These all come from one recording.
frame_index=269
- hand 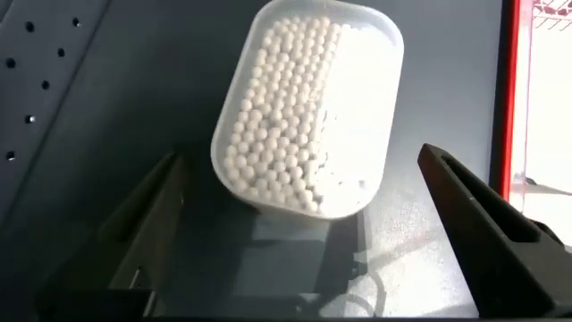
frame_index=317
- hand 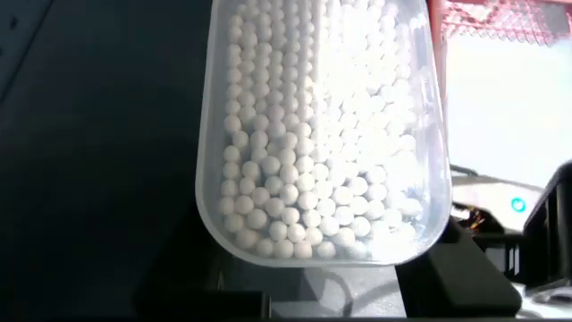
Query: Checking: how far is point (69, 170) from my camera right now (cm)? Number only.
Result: 19.2
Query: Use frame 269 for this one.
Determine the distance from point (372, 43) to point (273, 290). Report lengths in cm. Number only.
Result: 14.2
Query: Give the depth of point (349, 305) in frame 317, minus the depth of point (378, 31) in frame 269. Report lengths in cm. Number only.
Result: 7.1
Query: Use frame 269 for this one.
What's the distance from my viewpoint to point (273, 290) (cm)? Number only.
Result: 17.4
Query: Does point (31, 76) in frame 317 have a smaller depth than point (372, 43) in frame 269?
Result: Nope.
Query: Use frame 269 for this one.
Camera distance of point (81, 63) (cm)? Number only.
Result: 21.8
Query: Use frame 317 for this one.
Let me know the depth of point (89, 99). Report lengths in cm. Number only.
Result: 21.2
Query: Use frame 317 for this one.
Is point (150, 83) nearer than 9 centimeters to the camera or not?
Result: Nope.
